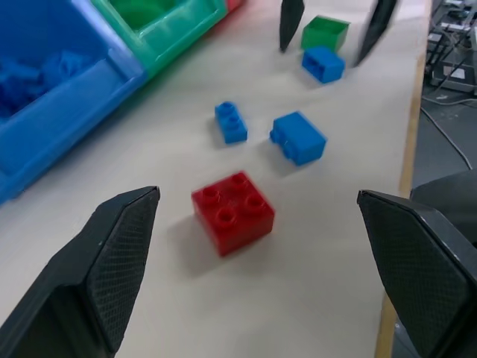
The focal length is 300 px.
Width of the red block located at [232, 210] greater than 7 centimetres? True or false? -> false
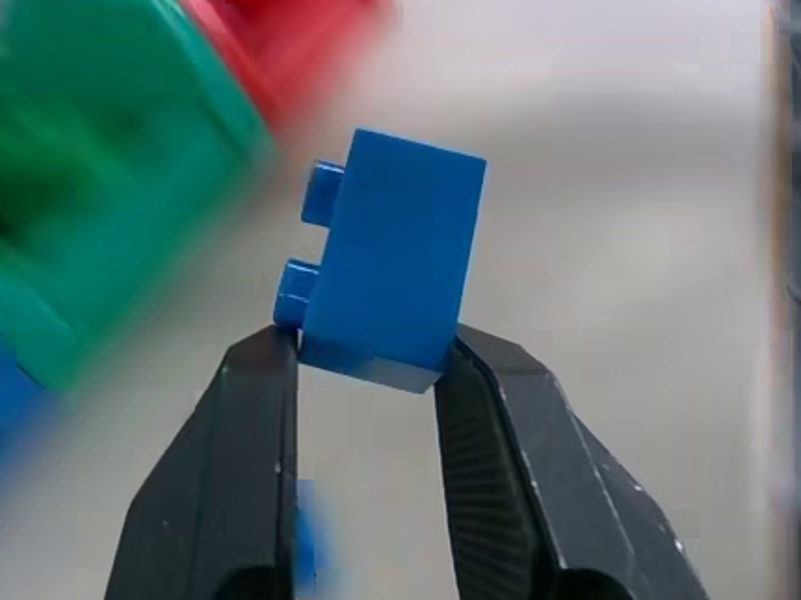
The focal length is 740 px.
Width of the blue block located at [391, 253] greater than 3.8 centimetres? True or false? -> false
